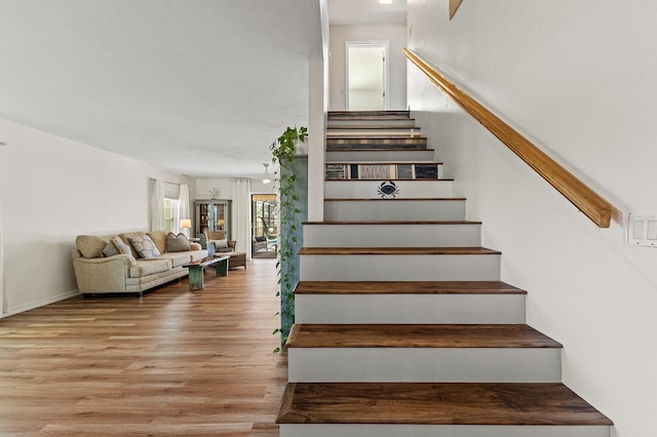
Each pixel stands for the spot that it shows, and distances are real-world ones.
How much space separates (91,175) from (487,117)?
6520 millimetres

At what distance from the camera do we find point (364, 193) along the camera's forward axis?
3107 millimetres

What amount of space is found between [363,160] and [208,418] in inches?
102

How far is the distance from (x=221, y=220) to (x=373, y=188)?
8757mm

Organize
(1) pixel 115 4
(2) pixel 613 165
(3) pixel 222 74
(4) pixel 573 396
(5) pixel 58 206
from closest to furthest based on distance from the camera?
(2) pixel 613 165, (4) pixel 573 396, (1) pixel 115 4, (3) pixel 222 74, (5) pixel 58 206

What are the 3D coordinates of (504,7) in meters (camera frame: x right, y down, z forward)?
(0.97, -1.16, 2.00)

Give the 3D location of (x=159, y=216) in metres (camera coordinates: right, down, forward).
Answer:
(-3.99, -0.04, 8.64)

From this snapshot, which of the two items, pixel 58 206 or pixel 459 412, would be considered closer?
pixel 459 412

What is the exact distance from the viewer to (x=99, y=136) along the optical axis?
5.47 metres

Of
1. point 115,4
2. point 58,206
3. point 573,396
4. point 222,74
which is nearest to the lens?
point 573,396

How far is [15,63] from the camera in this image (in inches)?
113

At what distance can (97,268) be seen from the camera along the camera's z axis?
18.1ft

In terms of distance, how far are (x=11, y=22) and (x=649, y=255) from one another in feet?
11.2

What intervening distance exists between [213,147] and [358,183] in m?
4.15

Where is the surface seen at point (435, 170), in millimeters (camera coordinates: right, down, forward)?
(965, -429, 3287)

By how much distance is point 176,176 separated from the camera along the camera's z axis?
985 cm

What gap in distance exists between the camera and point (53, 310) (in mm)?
4809

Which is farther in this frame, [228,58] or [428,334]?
[228,58]

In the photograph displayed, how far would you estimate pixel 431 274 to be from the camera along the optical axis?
215 cm

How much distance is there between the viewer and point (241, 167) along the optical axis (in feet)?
29.1

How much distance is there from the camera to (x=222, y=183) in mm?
11109

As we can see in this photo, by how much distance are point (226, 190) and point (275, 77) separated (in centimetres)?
824

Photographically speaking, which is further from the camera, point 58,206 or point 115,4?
point 58,206
